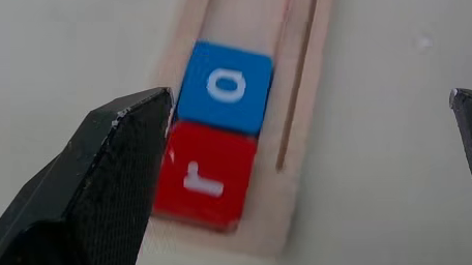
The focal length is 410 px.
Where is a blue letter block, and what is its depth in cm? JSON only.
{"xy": [228, 79], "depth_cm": 15.1}
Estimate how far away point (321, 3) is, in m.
0.177
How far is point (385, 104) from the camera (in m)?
0.170
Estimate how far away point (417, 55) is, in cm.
18.2
